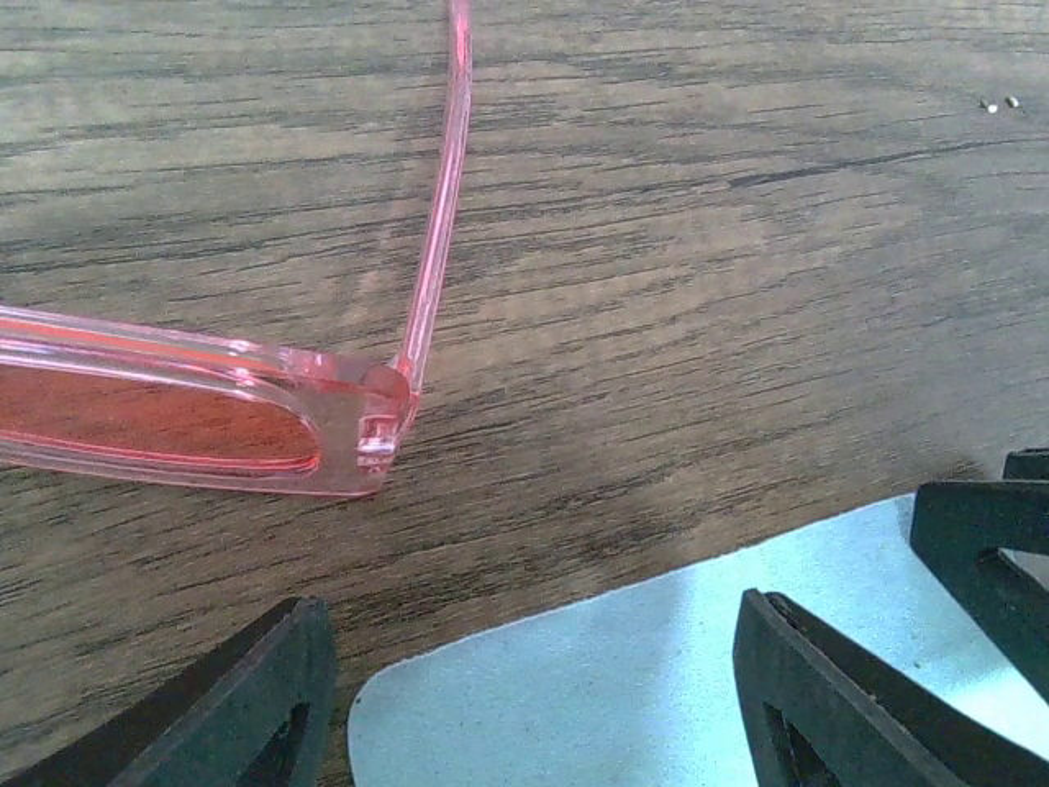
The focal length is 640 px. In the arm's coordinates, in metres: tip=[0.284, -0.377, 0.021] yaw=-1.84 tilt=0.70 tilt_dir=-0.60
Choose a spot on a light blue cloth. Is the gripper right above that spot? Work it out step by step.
Light blue cloth: pixel (656, 673)
Going straight down, the gripper lands at: (515, 623)
Error right in the image ~ 0.025 m
Error up in the image ~ -0.010 m
Image right, in the arm's axes = (cos(yaw), sin(yaw)) = (cos(-1.84), sin(-1.84)) = (-0.266, -0.964)
Image up, in the arm's axes = (-sin(yaw), cos(yaw)) = (0.964, -0.266)
Move = error right * image right + error up * image up = 0.025 * (-0.266, -0.964) + (-0.010) * (0.964, -0.266) = (-0.016, -0.021) m
Target = tip + move = (0.284, -0.377) + (-0.016, -0.021) = (0.268, -0.398) m
Length of the move = sqrt((-0.016)**2 + (-0.021)**2) = 0.026 m
Lined up (within 0.02 m)? 0.026 >= 0.02, so no
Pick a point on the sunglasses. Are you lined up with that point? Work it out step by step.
Sunglasses: pixel (156, 418)
Going straight down, the gripper lands at: (515, 623)
Error right in the image ~ -0.058 m
Error up in the image ~ 0.032 m
Image right, in the arm's axes = (cos(yaw), sin(yaw)) = (cos(-1.84), sin(-1.84)) = (-0.266, -0.964)
Image up, in the arm's axes = (-sin(yaw), cos(yaw)) = (0.964, -0.266)
Move = error right * image right + error up * image up = -0.058 * (-0.266, -0.964) + 0.032 * (0.964, -0.266) = (0.046, 0.047) m
Target = tip + move = (0.284, -0.377) + (0.046, 0.047) = (0.330, -0.330) m
Length of the move = sqrt(0.046**2 + 0.047**2) = 0.066 m
Lined up (within 0.02 m)? 0.066 >= 0.02, so no
